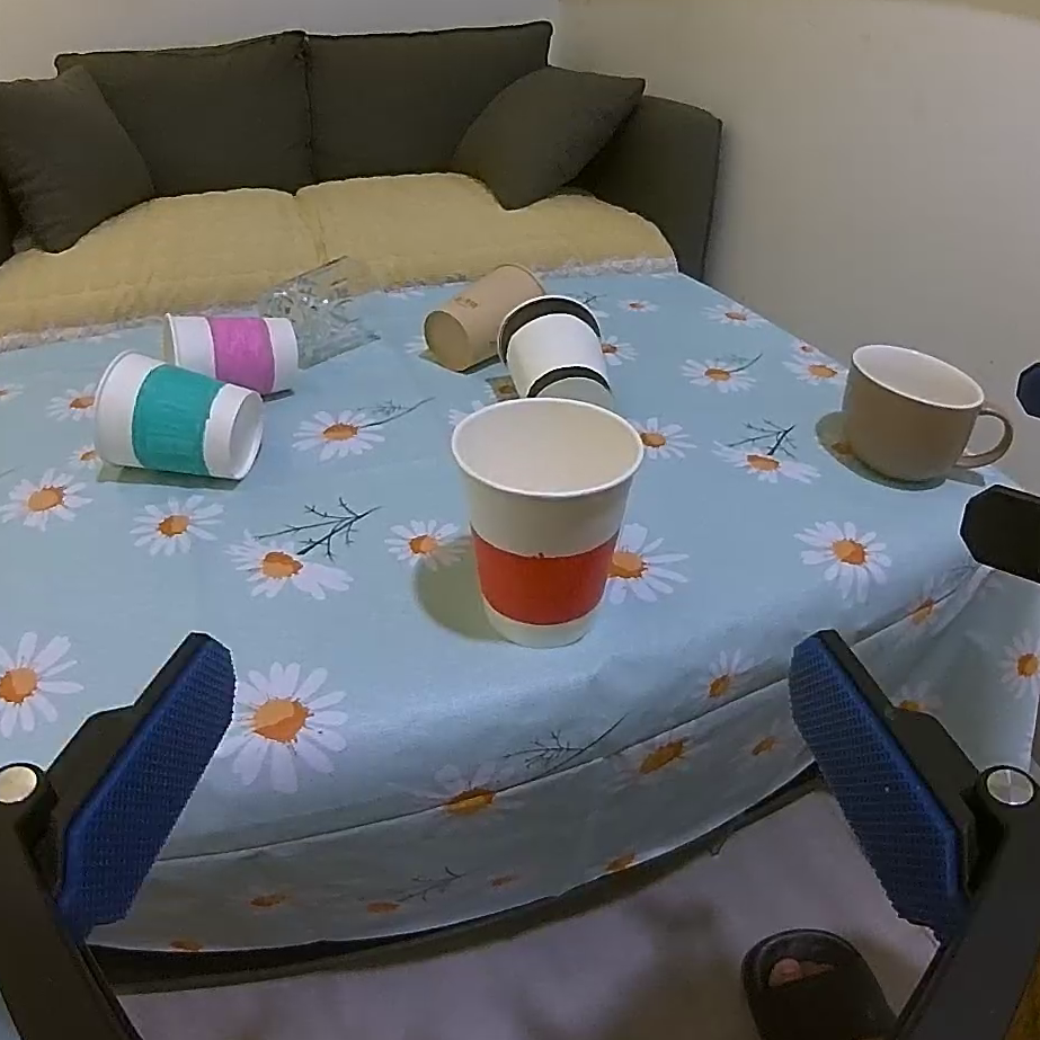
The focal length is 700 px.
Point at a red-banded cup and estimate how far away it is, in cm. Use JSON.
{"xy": [543, 526], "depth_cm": 25.5}
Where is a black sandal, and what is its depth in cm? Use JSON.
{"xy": [824, 1004], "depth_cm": 39.9}
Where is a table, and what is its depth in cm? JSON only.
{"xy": [399, 774], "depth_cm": 25.8}
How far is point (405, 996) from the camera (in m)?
0.460
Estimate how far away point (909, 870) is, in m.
0.063
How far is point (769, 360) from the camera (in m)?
0.592
